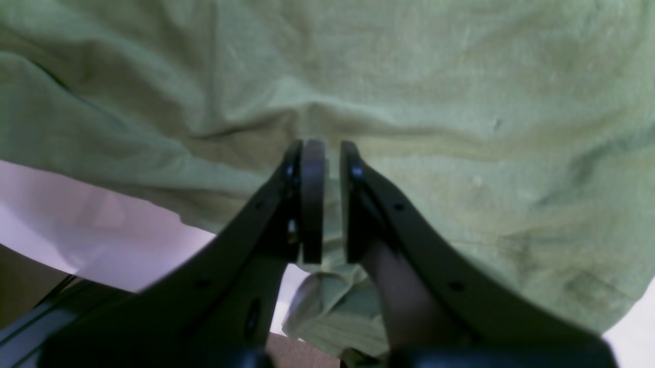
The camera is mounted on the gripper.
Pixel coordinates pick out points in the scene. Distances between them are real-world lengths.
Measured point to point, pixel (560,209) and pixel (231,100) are nineteen centimetres apart.
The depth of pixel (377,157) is sixteen centimetres.
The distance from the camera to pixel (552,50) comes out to fifteen centimetres.
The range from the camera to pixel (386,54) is fourteen centimetres.
